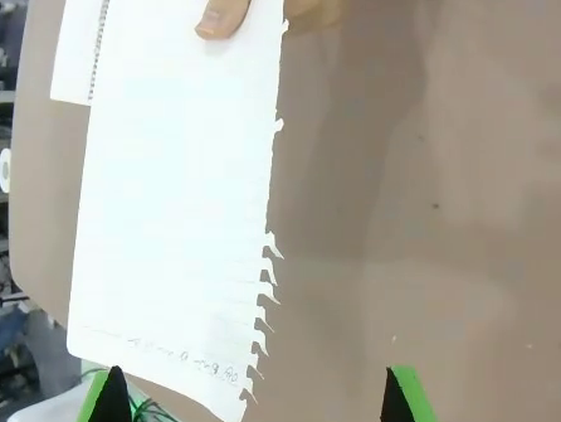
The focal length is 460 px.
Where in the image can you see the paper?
(183, 178)

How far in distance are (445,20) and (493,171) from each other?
0.119 metres

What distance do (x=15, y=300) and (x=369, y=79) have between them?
282.1 cm

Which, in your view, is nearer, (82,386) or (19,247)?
(19,247)

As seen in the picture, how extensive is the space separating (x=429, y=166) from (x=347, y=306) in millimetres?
136

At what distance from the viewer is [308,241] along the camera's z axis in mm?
398

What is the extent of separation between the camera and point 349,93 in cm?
36.4

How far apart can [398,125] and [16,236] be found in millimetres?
735

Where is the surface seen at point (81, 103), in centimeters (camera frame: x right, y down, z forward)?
(-27.8, -15.5, 59.0)

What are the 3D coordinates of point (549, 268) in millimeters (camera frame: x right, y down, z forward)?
(191, 37, 283)

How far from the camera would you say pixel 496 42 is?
291 mm

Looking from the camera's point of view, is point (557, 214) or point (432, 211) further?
point (432, 211)

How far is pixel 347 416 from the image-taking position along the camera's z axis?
15.21 inches

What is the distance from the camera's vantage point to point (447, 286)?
32.9 cm

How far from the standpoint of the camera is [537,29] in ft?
0.892

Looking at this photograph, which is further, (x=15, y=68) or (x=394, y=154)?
(x=15, y=68)

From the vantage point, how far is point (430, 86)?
0.325 m

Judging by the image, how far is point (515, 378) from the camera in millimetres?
298
